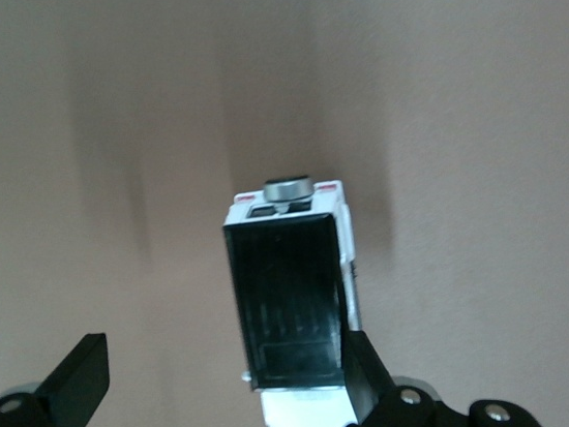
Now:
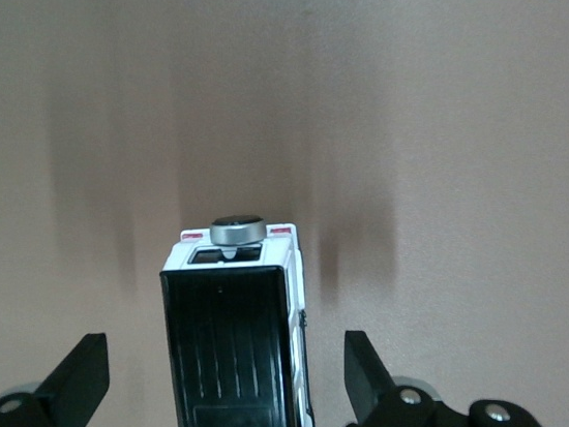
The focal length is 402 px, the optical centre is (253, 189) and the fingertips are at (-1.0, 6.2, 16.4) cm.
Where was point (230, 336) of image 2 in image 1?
[289, 279]
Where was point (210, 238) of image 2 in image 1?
[263, 196]
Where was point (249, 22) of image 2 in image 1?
out of view
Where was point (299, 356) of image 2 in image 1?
[352, 299]
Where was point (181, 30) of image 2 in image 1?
[221, 9]
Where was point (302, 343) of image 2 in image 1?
[353, 289]
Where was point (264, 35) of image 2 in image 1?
[299, 7]
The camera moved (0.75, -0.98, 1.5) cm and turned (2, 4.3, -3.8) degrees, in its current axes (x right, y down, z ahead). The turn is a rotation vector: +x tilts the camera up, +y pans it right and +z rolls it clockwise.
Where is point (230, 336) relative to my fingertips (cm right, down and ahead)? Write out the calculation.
In image 1: (289, 279)
Lens distortion: small
Without the rotation = (289, 279) rotated by (-2, -4.3, 3.8) degrees = (252, 295)
Parallax in y = 295 - 336 = -41 px
Pixels from centre = 295 - 189 = 106 px
Depth = (focal length · move down - pixels from centre · move ahead) / parallax = (402 · (-0.98) - 106 · 1.5) / (-41) = (-393.96 - 159) / (-41) = -552.96 / (-41) = 13.5 cm
Right of the camera = (x - centre x) · depth / focal length = (230 - 253) · 13.5 / 402 = -0.8 cm
Down from the camera = (y - centre y) · depth / focal length = (336 - 189) · 13.5 / 402 = 4.9 cm
Offset = (right, down, depth) - fingertips = (-0.8, 4.9, 13.5) - (-1.0, 6.2, 16.4) = (0.2, -1.3, -2.9) cm
Would closing now pinch that exact spot? maybe
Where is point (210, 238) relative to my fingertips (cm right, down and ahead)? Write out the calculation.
In image 1: (263, 196)
Lens distortion: small
Without the rotation = (263, 196) rotated by (-2, -4.3, 3.8) degrees = (232, 210)
Parallax in y = 210 - 238 = -28 px
Pixels from centre = 210 - 189 = 21 px
Depth = (focal length · move down - pixels from centre · move ahead) / parallax = (402 · (-0.98) - 21 · 1.5) / (-28) = (-393.96 - 31.5) / (-28) = -425.46 / (-28) = 15.2 cm
Right of the camera = (x - centre x) · depth / focal length = (210 - 253) · 15.2 / 402 = -1.6 cm
Down from the camera = (y - centre y) · depth / focal length = (238 - 189) · 15.2 / 402 = 1.9 cm
Offset = (right, down, depth) - fingertips = (-1.6, 1.9, 15.2) - (-1.0, 6.2, 16.4) = (-0.6, -4.3, -1.2) cm
Would closing now pinch that exact spot? no
